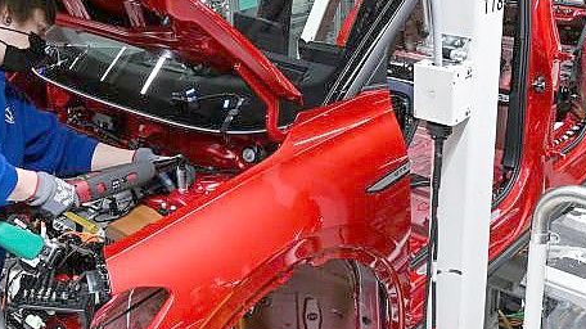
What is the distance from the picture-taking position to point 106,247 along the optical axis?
1766 mm

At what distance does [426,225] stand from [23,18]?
63.2 inches

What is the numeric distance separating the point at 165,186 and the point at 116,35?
52 centimetres

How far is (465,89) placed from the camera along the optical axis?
1.95 m

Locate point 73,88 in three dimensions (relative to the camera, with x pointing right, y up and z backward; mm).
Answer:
(-795, 278, -2524)

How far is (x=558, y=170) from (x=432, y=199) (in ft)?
4.03

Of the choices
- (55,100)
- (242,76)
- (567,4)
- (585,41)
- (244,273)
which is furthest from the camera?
(567,4)

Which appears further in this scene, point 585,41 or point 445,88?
point 585,41

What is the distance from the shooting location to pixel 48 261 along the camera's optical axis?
5.73ft

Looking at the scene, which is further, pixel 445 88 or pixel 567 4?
pixel 567 4

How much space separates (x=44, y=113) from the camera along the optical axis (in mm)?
2290

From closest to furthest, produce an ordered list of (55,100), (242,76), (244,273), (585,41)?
(244,273)
(242,76)
(55,100)
(585,41)

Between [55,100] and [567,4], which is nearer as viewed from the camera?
[55,100]

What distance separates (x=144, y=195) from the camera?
217 cm

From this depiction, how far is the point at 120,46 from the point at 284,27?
63 centimetres

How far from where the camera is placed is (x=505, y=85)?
3381 mm

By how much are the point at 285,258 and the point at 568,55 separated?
8.21ft

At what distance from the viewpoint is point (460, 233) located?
215 centimetres

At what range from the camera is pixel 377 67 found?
2381 mm

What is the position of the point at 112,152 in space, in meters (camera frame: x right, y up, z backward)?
(-0.59, 0.04, -2.30)

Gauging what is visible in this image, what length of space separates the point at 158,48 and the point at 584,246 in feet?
4.99

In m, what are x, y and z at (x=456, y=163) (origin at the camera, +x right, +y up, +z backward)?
(0.46, 0.00, -2.09)

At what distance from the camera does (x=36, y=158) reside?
7.57 ft
